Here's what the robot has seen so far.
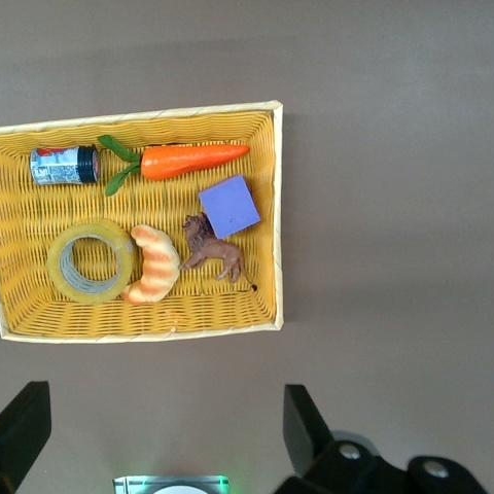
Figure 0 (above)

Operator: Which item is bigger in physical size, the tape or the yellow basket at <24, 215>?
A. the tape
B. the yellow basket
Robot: B. the yellow basket
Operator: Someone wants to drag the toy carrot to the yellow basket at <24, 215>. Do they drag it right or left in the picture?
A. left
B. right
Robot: A. left
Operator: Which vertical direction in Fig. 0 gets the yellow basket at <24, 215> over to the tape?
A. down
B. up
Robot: A. down
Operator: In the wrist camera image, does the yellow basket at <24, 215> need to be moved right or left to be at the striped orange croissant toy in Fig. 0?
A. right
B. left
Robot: A. right
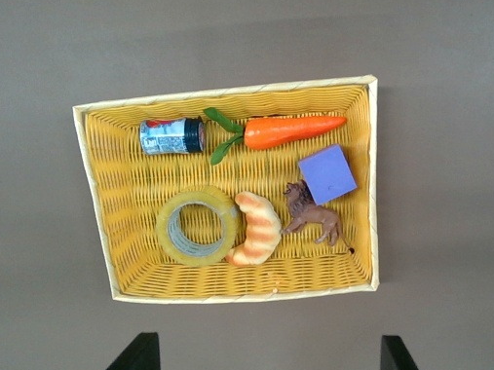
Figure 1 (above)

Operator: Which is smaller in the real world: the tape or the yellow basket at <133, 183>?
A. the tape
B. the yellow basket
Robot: A. the tape
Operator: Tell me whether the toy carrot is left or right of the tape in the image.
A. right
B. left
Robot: A. right
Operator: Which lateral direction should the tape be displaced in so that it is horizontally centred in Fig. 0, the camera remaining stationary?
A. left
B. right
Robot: B. right
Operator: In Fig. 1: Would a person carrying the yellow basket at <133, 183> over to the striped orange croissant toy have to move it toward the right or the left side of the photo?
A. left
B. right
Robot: B. right
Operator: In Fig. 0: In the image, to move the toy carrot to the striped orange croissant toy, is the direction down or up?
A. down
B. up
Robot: A. down
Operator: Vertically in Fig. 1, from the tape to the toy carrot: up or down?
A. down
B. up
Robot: B. up
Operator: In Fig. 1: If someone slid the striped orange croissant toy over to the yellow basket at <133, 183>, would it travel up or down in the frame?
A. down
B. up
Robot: B. up
